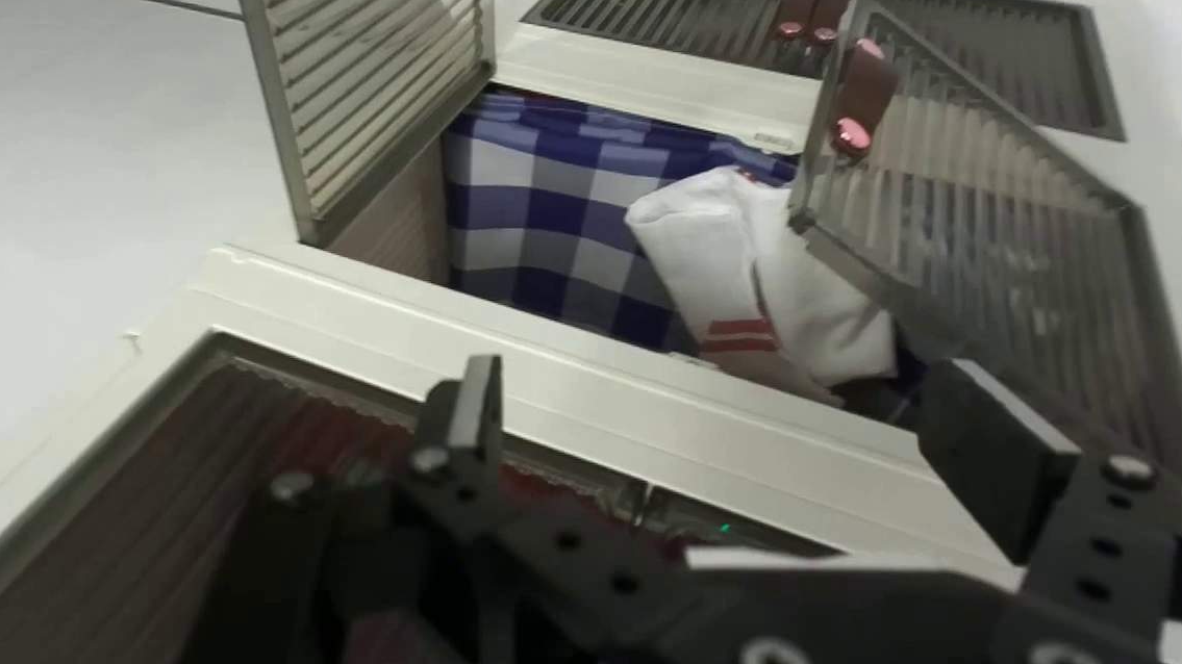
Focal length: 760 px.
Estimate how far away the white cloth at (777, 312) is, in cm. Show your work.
Physical size ≈ 16.1 cm
Endpoints: (674, 184), (833, 383)
Size in pixels = √((833 − 674)² + (383 − 184)²) = 255 px
Distance = focal length × physical size / size in pixels = 760 × 16.1 / 255 = 48.0 cm
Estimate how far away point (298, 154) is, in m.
0.344
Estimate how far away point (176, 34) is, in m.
1.307
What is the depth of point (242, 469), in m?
0.322
